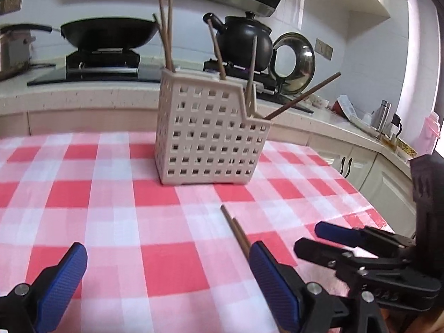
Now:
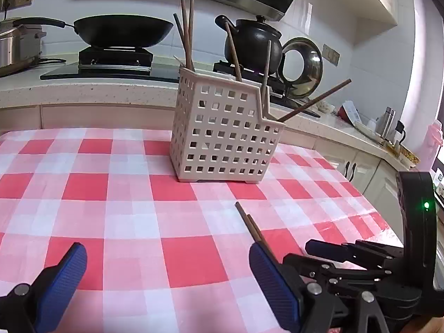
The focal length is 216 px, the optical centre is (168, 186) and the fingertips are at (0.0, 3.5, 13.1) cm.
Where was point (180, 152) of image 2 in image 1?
[162, 155]
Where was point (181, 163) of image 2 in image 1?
[163, 166]
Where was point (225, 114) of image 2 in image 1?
[206, 115]
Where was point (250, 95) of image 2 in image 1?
[232, 93]
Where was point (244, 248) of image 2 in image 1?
[228, 253]
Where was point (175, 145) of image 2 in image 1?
[159, 148]
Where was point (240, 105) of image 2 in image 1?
[221, 104]
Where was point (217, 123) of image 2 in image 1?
[199, 124]
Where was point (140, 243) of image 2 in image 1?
[120, 251]
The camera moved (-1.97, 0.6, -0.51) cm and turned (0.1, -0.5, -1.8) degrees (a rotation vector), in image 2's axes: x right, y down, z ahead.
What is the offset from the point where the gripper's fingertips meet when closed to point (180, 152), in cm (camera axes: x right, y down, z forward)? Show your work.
Same point in image 1: (162, 155)
Lens distortion: small
Without the rotation = (162, 155) rotated by (-0.1, 0.5, 1.8) degrees = (165, 155)
Parallax in x = 165 − 180 = -15 px
Pixels from centre = 165 − 168 = -3 px
Depth = (focal length × move right − pixels from centre × move ahead) ÷ parallax = (216 × (-1.97) − (-3) × (-0.51)) ÷ (-15) = (-425.52 − 1.53) ÷ (-15) = -427.05 ÷ (-15) = 28.5 cm
Right of the camera = (x − centre x) × depth ÷ focal length = (180 − 168) × 28.5 ÷ 216 = 1.6 cm
Down from the camera = (y − centre y) × depth ÷ focal length = (152 − 186) × 28.5 ÷ 216 = -4.5 cm
From the fingertips = (right, down, depth) − fingertips = (1.6, -4.5, 28.5) − (0.0, 3.5, 13.1) = (1.6, -8.0, 15.4) cm
Would the fingertips close on that exact spot? no
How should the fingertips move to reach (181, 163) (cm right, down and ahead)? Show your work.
Same point in image 1: (163, 166)
Lens distortion: small
Without the rotation = (163, 166) rotated by (-0.1, 0.5, 1.8) degrees = (166, 166)
Parallax in x = 166 − 181 = -15 px
Pixels from centre = 166 − 168 = -2 px
Depth = (focal length × move right − pixels from centre × move ahead) ÷ parallax = (216 × (-1.97) − (-2) × (-0.51)) ÷ (-15) = (-425.52 − 1.02) ÷ (-15) = -426.54 ÷ (-15) = 28.4 cm
Right of the camera = (x − centre x) × depth ÷ focal length = (181 − 168) × 28.4 ÷ 216 = 1.7 cm
Down from the camera = (y − centre y) × depth ÷ focal length = (163 − 186) × 28.4 ÷ 216 = -3.0 cm
From the fingertips = (right, down, depth) − fingertips = (1.7, -3.0, 28.4) − (0.0, 3.5, 13.1) = (1.7, -6.5, 15.3) cm
Would the fingertips close on that exact spot? no
